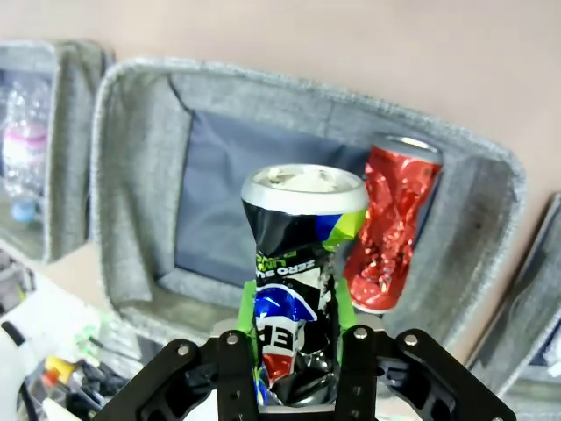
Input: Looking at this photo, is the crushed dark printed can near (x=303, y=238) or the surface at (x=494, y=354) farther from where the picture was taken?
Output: The surface at (x=494, y=354).
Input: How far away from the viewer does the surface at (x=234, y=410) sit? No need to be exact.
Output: 8 centimeters.
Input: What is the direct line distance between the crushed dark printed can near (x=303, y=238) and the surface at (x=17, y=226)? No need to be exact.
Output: 38 centimeters.
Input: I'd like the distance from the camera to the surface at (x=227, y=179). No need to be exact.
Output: 27 centimeters.
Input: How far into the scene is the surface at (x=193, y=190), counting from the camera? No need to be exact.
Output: 28 centimeters.
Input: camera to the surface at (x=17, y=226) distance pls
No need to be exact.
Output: 30 centimeters.
